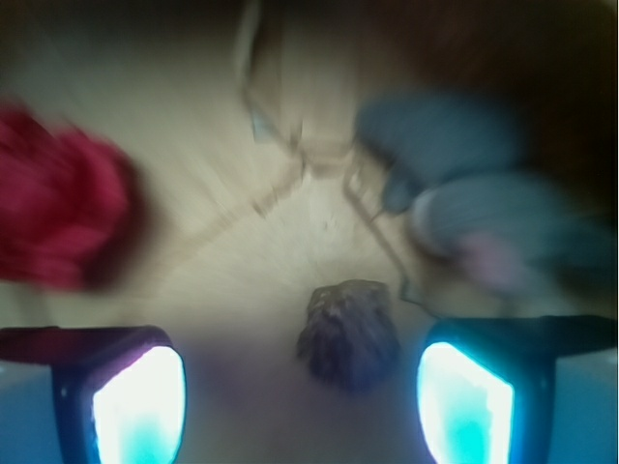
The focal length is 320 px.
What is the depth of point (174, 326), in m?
0.102
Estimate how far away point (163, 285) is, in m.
0.104
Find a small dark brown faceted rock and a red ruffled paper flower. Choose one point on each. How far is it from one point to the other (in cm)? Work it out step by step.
Small dark brown faceted rock: pixel (348, 334), depth ~ 10.4 cm
Red ruffled paper flower: pixel (59, 226), depth ~ 8.4 cm
Gap in the image plane ~ 9.0 cm
Depth gap = 10.4 - 8.4 = 2.0 cm
Straight-line distance = sqrt(gap in the image plane**2 + depth gap**2) = sqrt(9.0**2 + 2.0**2) = 9.2 cm
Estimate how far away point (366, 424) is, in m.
0.102
